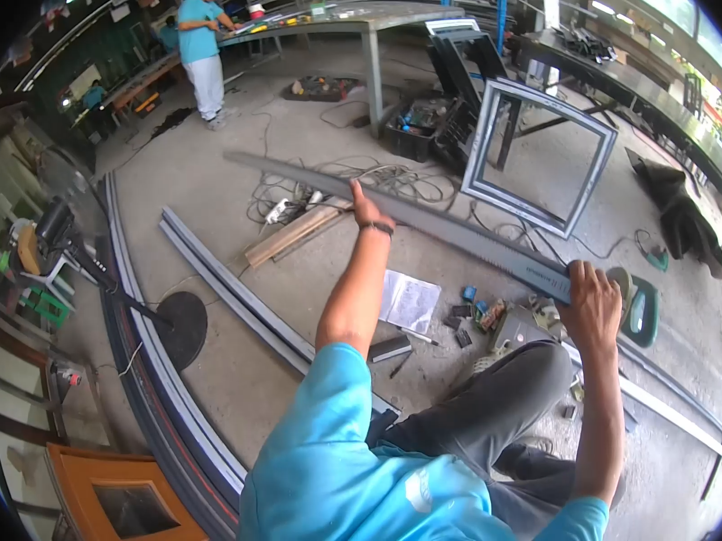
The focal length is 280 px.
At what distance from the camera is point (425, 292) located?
3.301ft

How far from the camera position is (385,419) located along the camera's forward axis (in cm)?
56.8

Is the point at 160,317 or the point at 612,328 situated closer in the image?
the point at 612,328

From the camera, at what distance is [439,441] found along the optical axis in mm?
425

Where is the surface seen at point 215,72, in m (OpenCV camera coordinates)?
(-1.115, -1.524, 1.497)

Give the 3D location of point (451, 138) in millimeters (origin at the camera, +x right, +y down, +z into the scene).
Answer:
(470, -700, 1286)

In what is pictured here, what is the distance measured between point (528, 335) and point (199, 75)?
2.547 metres

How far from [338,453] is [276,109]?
2373 mm

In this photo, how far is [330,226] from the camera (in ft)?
3.942

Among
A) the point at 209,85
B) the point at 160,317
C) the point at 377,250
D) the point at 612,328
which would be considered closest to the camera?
the point at 612,328

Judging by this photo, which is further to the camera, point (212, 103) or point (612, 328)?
point (212, 103)

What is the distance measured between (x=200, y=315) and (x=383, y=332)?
74.0cm

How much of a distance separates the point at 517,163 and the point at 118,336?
2307 mm

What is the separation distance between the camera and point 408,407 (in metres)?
0.799

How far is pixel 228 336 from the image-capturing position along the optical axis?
1.000 m

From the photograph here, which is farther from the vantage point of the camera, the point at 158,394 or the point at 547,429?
the point at 158,394

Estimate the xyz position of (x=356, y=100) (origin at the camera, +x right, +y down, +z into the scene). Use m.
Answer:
(-0.040, -1.305, 1.848)

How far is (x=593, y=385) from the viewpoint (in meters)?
0.250

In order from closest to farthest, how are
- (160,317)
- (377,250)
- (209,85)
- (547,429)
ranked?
1. (377,250)
2. (547,429)
3. (160,317)
4. (209,85)

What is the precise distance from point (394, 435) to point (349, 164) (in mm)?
1294

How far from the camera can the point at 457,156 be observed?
1.226m

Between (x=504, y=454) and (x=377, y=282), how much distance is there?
0.627m

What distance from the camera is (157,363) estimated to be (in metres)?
0.875
